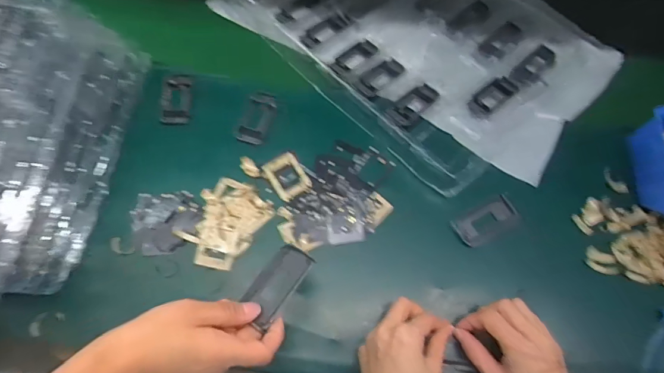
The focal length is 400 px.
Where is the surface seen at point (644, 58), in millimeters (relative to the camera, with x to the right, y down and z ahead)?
(389, -160, 502)

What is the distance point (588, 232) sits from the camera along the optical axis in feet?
1.57

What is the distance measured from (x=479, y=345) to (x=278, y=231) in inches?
9.66

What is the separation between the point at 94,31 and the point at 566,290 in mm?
618

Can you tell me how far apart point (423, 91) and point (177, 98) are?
0.33 metres

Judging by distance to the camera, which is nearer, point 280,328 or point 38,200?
point 280,328

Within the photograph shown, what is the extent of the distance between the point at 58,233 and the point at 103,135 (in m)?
0.12

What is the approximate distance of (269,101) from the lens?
52.4 cm

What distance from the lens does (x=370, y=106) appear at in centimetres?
51.5

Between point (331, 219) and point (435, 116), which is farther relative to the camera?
point (435, 116)

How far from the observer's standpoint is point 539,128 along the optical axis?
0.53 m

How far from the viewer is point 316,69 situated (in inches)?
21.39

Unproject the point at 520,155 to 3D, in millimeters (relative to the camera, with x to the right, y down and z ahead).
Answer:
(250, -41, 535)

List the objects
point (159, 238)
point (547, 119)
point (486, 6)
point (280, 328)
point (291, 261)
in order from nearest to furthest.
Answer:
point (280, 328), point (291, 261), point (159, 238), point (547, 119), point (486, 6)

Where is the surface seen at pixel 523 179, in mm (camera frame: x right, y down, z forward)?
(238, -9, 501)

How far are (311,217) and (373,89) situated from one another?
0.19m

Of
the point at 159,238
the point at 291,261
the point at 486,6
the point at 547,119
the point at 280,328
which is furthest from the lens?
the point at 486,6

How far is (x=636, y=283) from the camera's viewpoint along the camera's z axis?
0.46 metres

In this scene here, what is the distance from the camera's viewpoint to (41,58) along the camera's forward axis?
0.37 m

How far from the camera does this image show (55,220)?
40.3 cm

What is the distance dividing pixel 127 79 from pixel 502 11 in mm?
527

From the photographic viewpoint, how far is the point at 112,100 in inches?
18.16

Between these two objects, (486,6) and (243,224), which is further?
(486,6)
